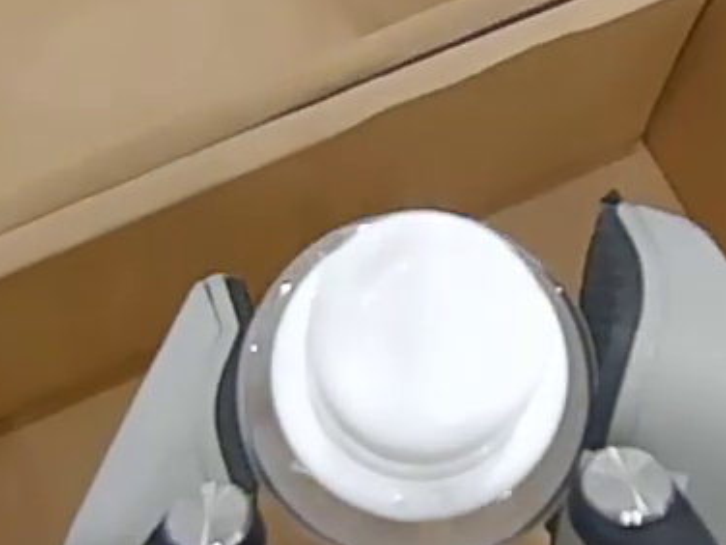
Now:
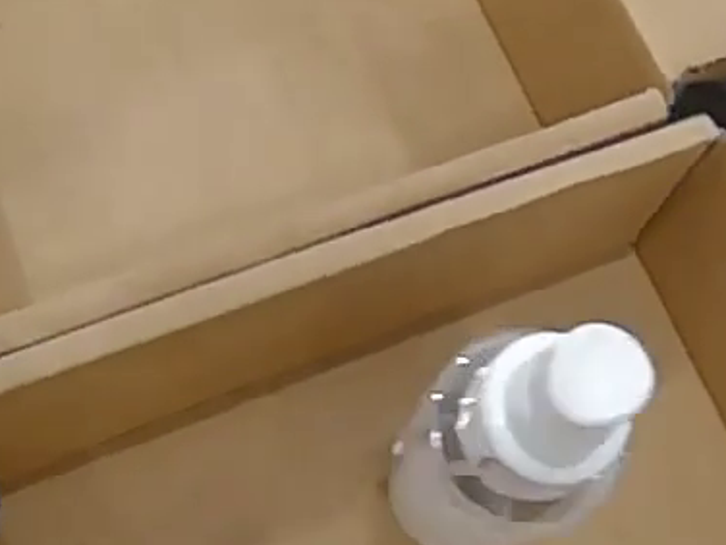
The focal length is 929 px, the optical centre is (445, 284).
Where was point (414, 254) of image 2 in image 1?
[347, 150]
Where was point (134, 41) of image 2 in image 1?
out of view
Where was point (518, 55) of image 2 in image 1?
out of view
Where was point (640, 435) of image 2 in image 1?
hidden
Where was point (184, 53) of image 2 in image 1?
out of view
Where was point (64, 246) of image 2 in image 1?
out of view
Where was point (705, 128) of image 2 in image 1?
out of view
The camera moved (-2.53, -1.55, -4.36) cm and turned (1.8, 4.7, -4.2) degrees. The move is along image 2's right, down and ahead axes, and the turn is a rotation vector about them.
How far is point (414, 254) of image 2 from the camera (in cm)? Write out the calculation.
Match in image 1: (347, 150)
Lens distortion: small
With the camera's turn undone = (347, 150) rotated by (-1.8, -4.7, 4.2) degrees = (279, 169)
Disparity in x = 279 - 414 = -135 px
Pixels from centre = 279 - 445 = -166 px
Depth = (focal length × move right - pixels from centre × move ahead) / disparity = (929 × (-2.53) - (-166) × (-4.36)) / (-135) = (-2350.37 - 723.76) / (-135) = -3074.13 / (-135) = 22.8 cm
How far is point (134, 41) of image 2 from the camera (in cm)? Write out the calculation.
Match in image 1: out of view, so can't triangulate
Depth by eye ≈ 30.2 cm
